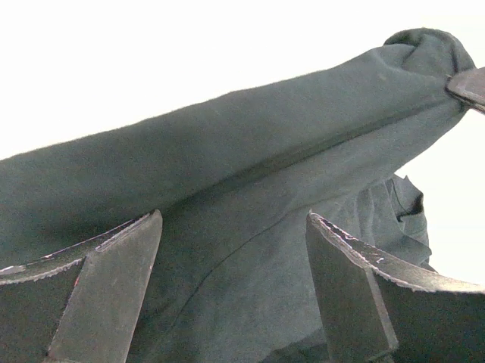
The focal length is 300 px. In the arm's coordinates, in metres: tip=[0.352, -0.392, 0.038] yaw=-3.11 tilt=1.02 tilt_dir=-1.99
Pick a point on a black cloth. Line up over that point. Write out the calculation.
Black cloth: at (235, 166)
Spot straight below the gripper: (206, 213)
Offset right in the image: about 0.012 m
Offset up in the image: about 0.027 m
Image right, in the arm's axes = (cos(yaw), sin(yaw)) = (cos(-3.11), sin(-3.11)) = (-1.000, -0.032)
Image up, in the arm's axes = (-sin(yaw), cos(yaw)) = (0.032, -1.000)
Move = offset right * image right + offset up * image up = 0.012 * (-1.000, -0.032) + 0.027 * (0.032, -1.000) = (-0.011, -0.027) m
New position = tip + move = (0.352, -0.392) + (-0.011, -0.027) = (0.341, -0.419) m
Length of the move = sqrt((-0.011)^2 + (-0.027)^2) = 0.029 m
Lined up before moving (within 0.02 m)? 0.029 >= 0.02, so no
